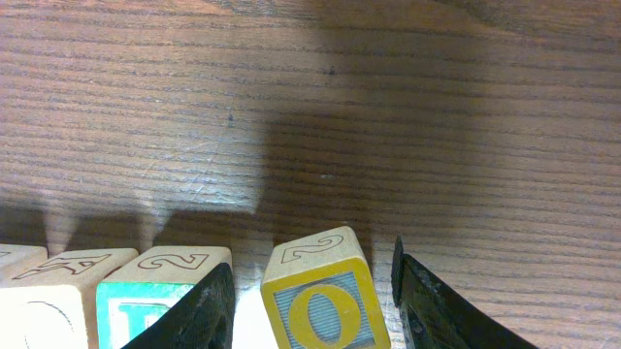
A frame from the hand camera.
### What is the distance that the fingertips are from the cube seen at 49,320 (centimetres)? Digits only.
7.2

